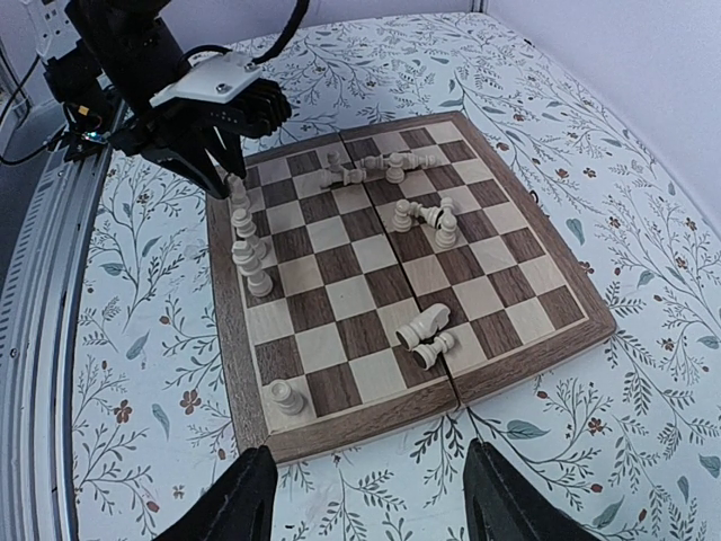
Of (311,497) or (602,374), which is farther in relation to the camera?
(602,374)

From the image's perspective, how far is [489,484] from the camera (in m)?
0.072

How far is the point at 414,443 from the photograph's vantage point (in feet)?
0.782

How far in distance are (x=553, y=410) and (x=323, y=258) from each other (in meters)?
0.208

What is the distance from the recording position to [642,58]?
381mm

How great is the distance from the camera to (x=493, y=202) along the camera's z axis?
0.321 metres

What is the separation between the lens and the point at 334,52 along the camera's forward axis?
54.7 centimetres

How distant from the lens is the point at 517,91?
47.2 centimetres

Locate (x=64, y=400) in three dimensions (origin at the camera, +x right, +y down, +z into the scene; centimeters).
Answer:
(-25.9, 11.6, 25.2)

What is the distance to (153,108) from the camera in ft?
0.715

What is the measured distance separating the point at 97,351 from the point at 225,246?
0.154 m

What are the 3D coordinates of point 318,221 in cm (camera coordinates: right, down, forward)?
(-3.6, -3.8, 31.4)

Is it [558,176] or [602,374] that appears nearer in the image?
[602,374]

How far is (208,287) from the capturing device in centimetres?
31.2

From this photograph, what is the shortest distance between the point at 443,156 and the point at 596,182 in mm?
186

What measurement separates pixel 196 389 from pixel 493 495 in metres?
0.250

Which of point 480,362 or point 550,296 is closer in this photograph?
point 480,362
